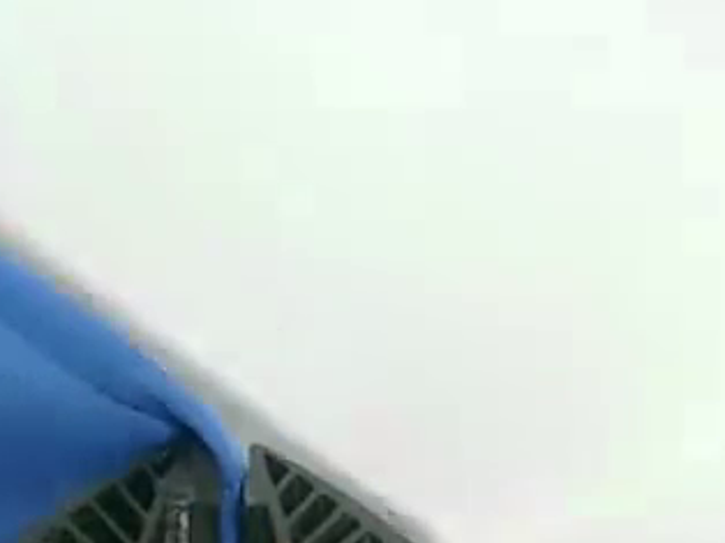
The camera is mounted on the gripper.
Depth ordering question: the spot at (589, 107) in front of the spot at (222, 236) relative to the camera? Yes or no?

yes

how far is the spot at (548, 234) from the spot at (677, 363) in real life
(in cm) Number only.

9.7

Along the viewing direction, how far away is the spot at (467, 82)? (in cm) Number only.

46.9

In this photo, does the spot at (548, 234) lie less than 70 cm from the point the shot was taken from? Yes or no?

yes

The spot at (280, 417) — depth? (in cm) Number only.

61.5

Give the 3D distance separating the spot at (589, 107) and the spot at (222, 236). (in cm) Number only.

19.9

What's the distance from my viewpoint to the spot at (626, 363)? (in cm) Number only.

54.5

